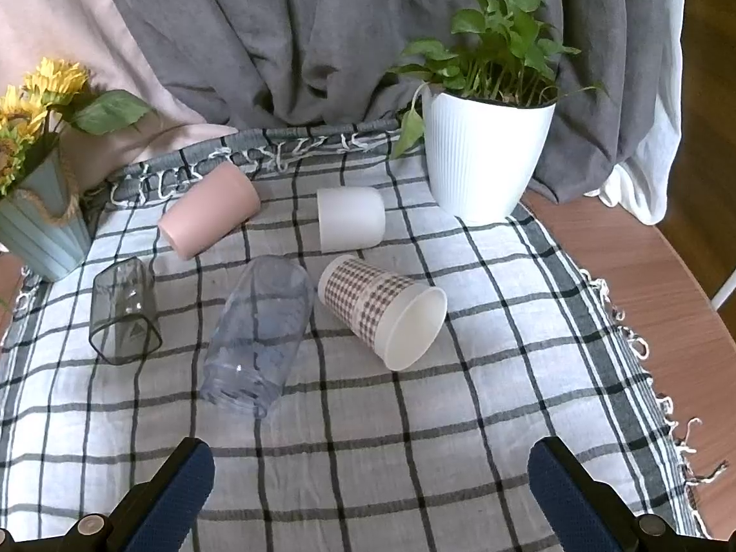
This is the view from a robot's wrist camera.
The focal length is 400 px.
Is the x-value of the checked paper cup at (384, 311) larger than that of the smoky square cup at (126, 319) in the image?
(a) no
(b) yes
b
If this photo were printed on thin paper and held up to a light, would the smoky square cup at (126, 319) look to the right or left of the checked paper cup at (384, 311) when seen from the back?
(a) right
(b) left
a
